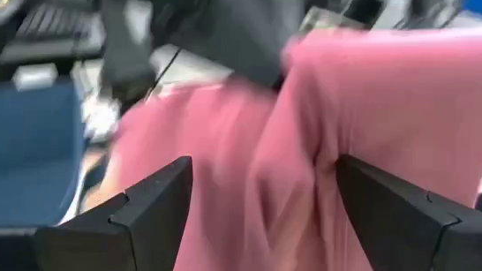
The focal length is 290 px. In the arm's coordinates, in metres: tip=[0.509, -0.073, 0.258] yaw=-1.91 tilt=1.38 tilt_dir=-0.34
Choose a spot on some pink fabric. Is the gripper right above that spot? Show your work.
Pink fabric: at (306, 147)
Spot straight below the gripper: (263, 164)
Gap right in the image ≈ 0.013 m
Gap up in the image ≈ -0.008 m, ignoring height (the point only appears above the landing spot because of the viewpoint)
Image right, in the arm's axes = (cos(yaw), sin(yaw)) = (cos(-1.91), sin(-1.91)) = (-0.333, -0.943)
Image up, in the arm's axes = (-sin(yaw), cos(yaw)) = (0.943, -0.333)
Move = gap right · image right + gap up · image up = 0.013 · (-0.333, -0.943) + (-0.008) · (0.943, -0.333) = (-0.012, -0.010) m
Goal = tip + move = (0.509, -0.073) + (-0.012, -0.010) = (0.497, -0.083) m
Distance to move = √((-0.012)² + (-0.010)²) = 0.016 m
Lined up (within 0.02 m)? 0.016 < 0.02, so yes
